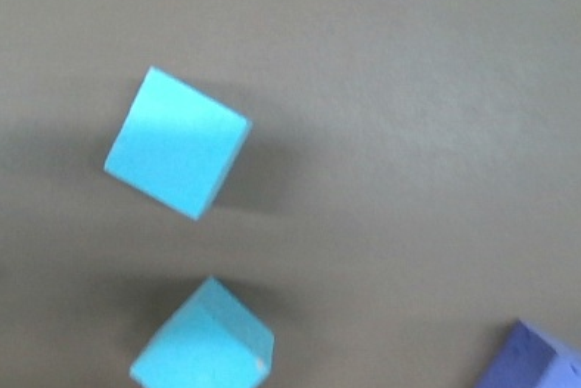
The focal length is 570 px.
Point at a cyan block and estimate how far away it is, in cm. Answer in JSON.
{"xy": [177, 145], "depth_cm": 30.9}
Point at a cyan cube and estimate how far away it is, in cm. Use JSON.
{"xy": [207, 356], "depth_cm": 33.0}
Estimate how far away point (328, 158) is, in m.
0.36
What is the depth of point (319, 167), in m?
0.36
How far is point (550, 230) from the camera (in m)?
0.36
